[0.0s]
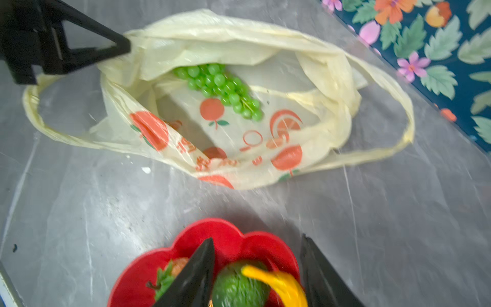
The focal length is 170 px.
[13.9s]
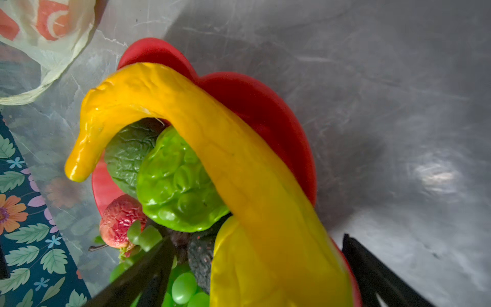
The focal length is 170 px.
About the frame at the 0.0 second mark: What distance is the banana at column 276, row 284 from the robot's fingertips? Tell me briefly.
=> The gap is 0.139 meters.
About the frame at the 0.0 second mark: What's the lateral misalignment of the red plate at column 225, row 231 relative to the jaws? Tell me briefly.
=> That's 0.036 meters to the left.
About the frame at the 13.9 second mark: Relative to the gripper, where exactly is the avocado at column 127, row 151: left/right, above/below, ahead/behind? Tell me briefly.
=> 0.090 meters to the left, 0.031 meters up and 0.048 meters forward in the gripper frame.
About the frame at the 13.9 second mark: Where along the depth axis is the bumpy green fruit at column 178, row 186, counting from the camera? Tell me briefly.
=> Somewhere near 0.091 meters.
